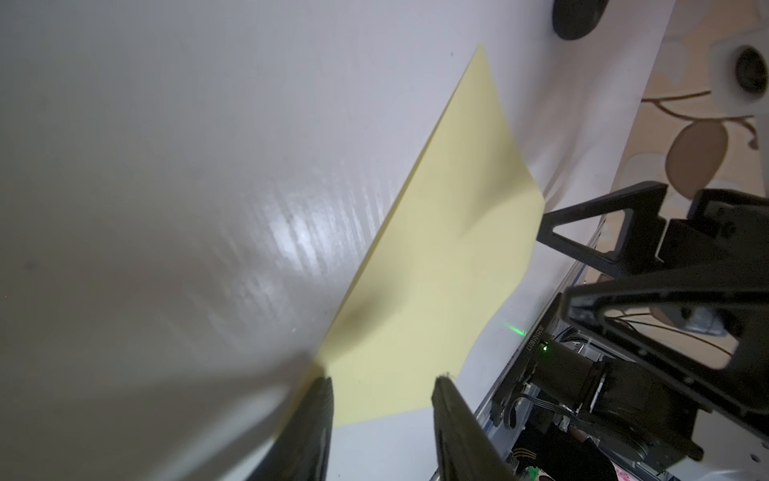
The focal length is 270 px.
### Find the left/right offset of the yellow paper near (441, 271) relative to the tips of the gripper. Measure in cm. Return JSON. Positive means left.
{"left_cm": -2.8}

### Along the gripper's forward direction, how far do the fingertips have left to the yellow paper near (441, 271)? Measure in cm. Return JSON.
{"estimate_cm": 4.5}

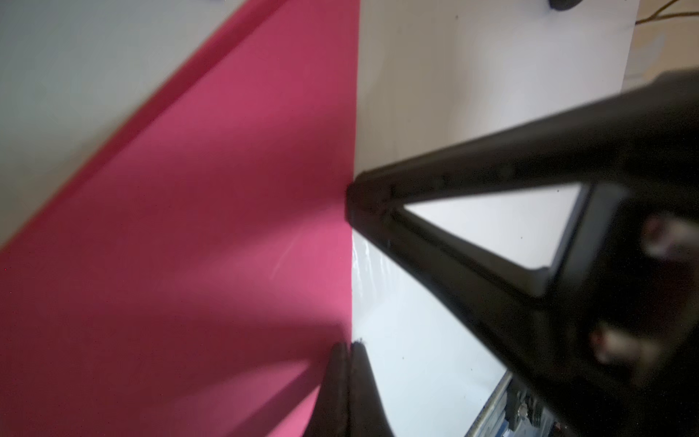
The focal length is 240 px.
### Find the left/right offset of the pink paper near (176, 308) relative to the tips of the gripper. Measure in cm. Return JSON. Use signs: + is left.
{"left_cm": 4.5}

